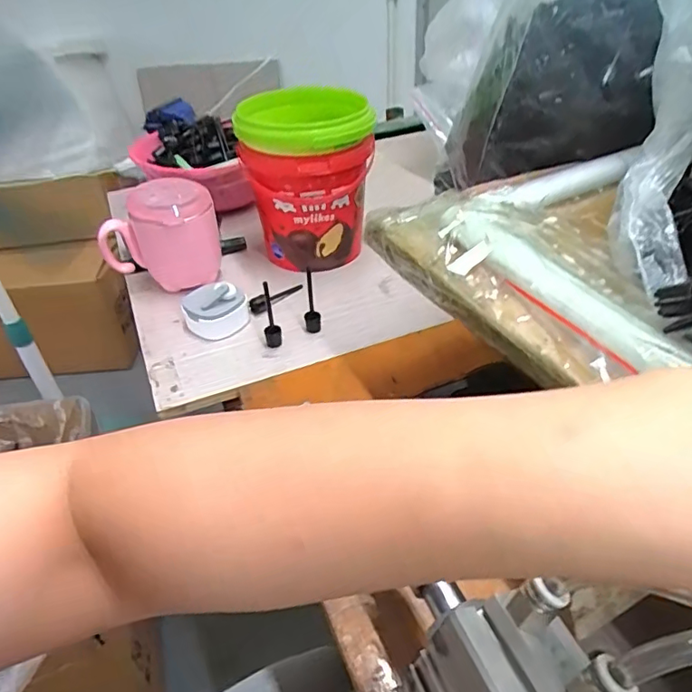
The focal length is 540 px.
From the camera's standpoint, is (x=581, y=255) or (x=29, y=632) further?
(x=581, y=255)

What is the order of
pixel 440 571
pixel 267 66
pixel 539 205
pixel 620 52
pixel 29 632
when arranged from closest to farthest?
1. pixel 440 571
2. pixel 29 632
3. pixel 539 205
4. pixel 620 52
5. pixel 267 66

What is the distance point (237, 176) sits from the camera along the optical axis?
2.088 feet

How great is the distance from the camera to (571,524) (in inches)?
4.60

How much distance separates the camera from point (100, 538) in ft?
0.581

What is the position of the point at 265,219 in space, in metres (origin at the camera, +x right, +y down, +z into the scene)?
(-0.081, -0.127, 0.542)

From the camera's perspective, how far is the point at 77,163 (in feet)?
4.843

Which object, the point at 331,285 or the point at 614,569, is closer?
the point at 614,569

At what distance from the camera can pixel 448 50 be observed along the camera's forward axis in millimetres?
707

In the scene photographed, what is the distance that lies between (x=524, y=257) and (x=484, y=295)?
0.095 feet

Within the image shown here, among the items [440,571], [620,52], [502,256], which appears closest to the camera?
[440,571]

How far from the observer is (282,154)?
1.597ft

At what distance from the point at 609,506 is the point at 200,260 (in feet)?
1.529

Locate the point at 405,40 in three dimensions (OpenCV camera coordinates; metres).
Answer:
(0.180, -0.925, 1.632)

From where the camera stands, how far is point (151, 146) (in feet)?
2.281

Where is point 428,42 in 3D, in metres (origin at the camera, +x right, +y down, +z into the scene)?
(0.104, -0.380, 0.674)

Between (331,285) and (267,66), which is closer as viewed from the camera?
(331,285)

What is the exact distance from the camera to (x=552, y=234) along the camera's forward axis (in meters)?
0.310

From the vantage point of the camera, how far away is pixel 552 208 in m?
0.346

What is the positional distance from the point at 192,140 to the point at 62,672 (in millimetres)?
672

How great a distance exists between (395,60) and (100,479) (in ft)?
5.779

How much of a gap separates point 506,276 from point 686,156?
0.111 metres

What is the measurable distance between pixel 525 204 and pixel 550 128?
12.3 centimetres
